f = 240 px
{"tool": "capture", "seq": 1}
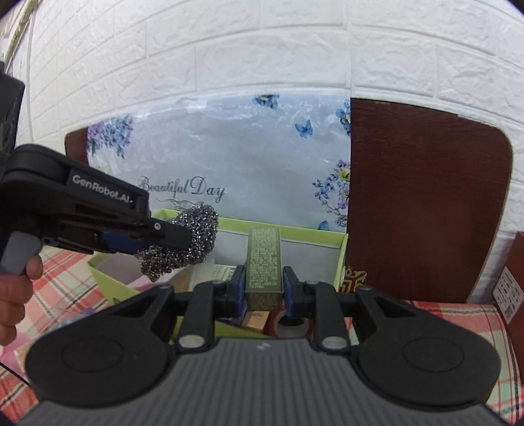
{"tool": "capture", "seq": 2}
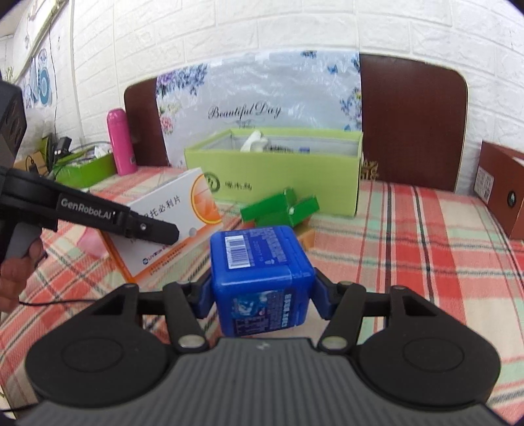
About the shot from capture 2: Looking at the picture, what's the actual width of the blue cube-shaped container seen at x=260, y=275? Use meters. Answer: 0.049
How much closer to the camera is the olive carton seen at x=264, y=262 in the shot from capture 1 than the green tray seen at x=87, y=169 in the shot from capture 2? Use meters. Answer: 0.417
